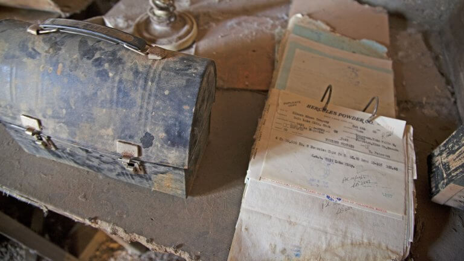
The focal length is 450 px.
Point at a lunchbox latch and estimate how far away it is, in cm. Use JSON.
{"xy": [37, 132], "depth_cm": 52.6}
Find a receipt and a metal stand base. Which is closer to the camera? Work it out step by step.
Receipt: pixel (336, 154), depth ≈ 60.5 cm
Metal stand base: pixel (167, 31), depth ≈ 74.5 cm
Compare the depths: 60.5 < 74.5
Closer to the camera: receipt
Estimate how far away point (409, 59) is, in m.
0.786
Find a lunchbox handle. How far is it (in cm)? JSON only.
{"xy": [99, 35], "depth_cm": 50.9}
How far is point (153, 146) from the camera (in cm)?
50.2
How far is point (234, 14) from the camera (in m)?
0.818
